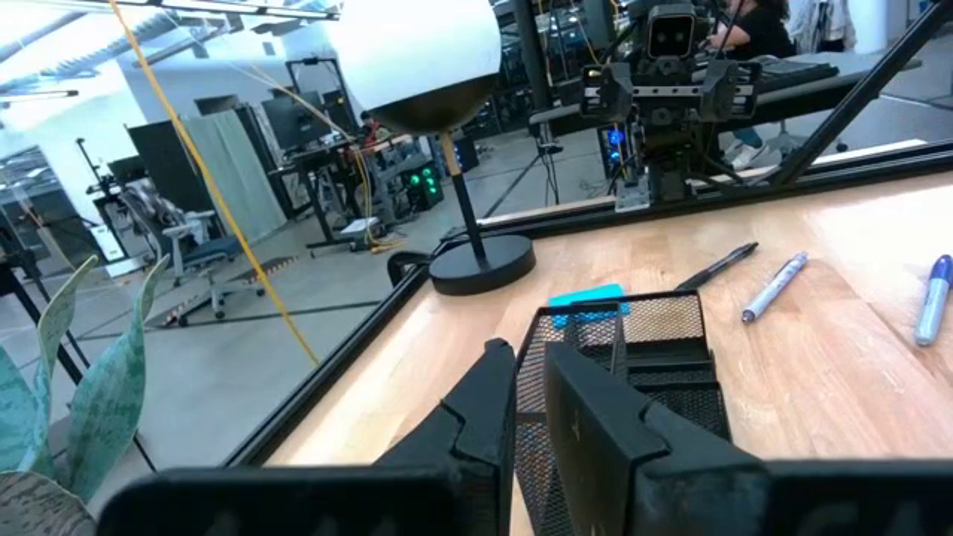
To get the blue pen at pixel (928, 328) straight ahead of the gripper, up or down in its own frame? down
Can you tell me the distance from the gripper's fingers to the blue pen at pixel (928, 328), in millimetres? 382 millimetres
